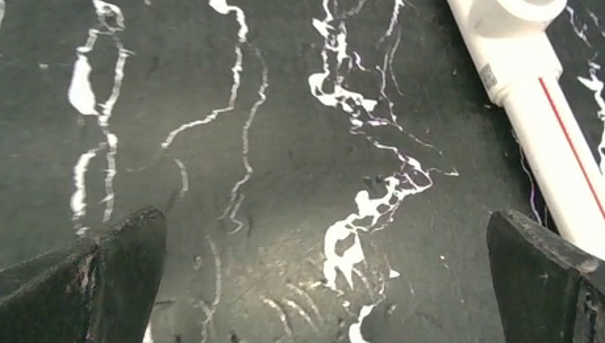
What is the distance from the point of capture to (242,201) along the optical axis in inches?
9.12

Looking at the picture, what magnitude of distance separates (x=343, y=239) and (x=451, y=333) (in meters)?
0.06

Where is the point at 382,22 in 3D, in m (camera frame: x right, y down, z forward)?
(0.038, -0.070, 0.265)

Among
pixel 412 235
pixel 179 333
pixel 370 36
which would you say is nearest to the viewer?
pixel 179 333

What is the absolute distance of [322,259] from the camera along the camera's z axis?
0.747 feet

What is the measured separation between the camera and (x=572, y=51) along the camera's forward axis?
273 millimetres

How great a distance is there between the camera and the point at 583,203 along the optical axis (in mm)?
219

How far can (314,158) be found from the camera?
241 mm

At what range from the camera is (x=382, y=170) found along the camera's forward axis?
242 millimetres

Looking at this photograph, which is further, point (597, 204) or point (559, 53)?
point (559, 53)

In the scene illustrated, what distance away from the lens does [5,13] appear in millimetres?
246

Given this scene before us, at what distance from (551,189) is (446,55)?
8.0cm

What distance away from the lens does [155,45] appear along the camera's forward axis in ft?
0.82

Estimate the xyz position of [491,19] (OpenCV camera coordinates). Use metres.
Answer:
(0.078, -0.063, 0.229)

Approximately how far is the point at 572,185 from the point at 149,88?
0.18 meters

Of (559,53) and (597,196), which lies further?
(559,53)

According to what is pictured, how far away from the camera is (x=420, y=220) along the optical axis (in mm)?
237

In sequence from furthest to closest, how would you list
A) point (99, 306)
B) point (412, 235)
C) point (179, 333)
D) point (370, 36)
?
1. point (370, 36)
2. point (412, 235)
3. point (179, 333)
4. point (99, 306)

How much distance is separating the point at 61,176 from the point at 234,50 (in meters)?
0.09

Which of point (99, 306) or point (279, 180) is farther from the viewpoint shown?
point (279, 180)

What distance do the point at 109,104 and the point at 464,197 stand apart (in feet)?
0.50

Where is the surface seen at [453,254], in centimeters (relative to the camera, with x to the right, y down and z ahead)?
(6.3, 3.4, 23.3)

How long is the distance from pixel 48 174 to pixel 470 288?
0.17 metres
